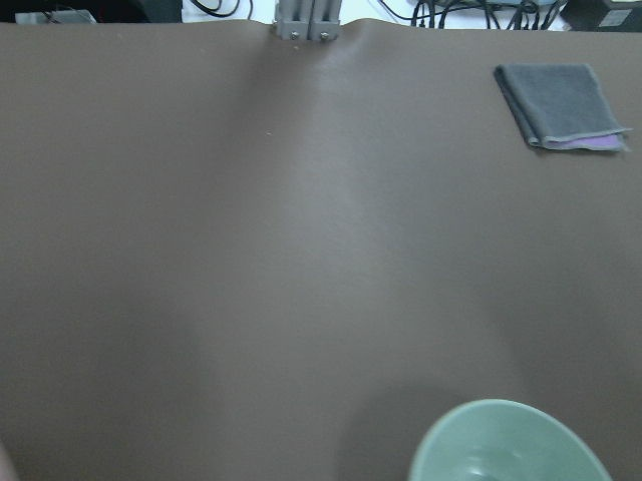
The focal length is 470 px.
Tell me the distance from the camera to the spot at (102, 441). No need to be exact. It's about 348 mm away.
Compute the depth of the spot at (276, 188) in camera coordinates. No need to be exact. Roughly 458 mm from the viewpoint.
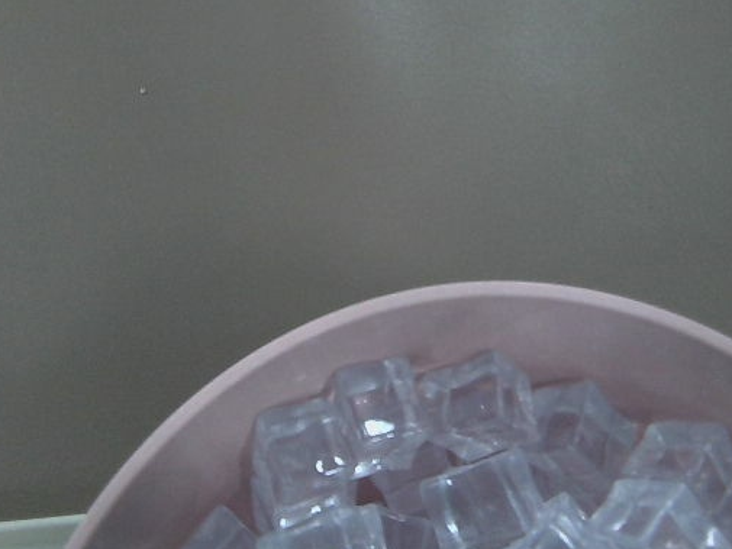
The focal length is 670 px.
Tell me the distance from the camera to the spot at (107, 442). No need to be exact. It's about 242 mm away.
Compute the depth of the spot at (234, 420) in camera coordinates. No need to be exact. Roughly 158 mm from the viewpoint.
